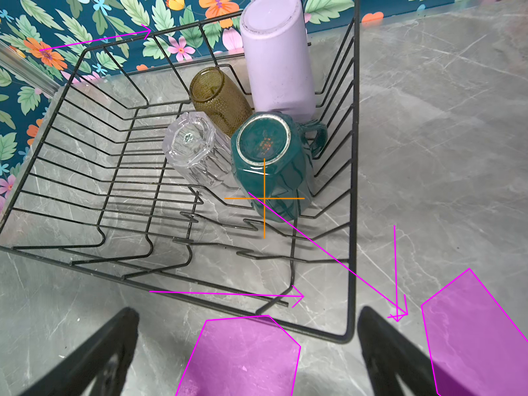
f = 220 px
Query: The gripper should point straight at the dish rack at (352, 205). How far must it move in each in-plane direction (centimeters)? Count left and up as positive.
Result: -8.5, 0.1
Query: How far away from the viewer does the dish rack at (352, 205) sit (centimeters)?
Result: 17.1
